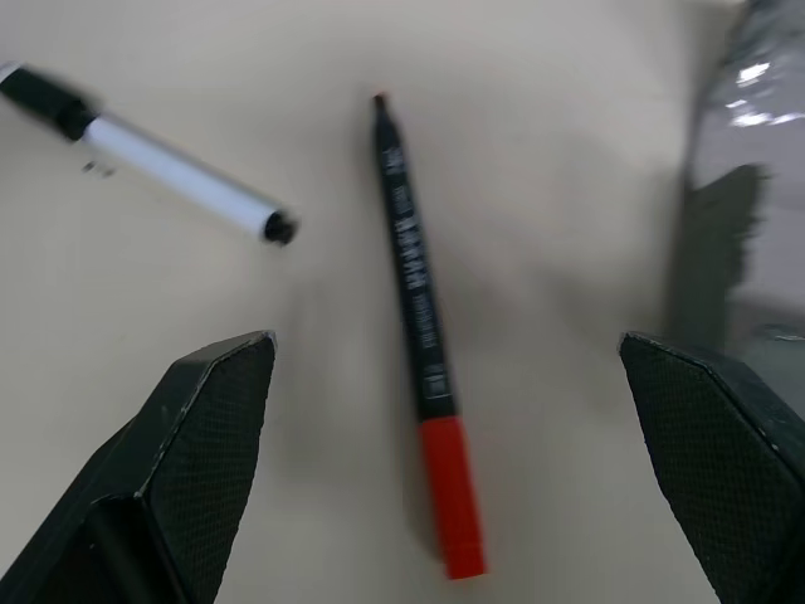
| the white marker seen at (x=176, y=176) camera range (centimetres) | 15 |
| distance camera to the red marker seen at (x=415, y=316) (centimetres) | 13 |
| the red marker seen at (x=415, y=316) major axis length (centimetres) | 13 |
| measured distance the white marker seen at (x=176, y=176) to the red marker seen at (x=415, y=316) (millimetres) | 84 |
